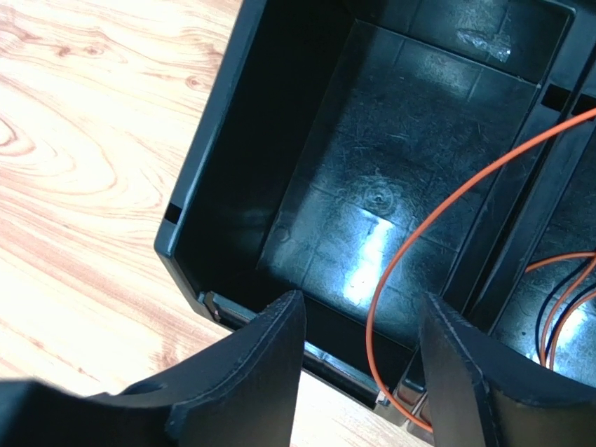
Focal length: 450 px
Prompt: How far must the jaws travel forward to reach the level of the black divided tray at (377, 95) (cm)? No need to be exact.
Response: 13 cm.

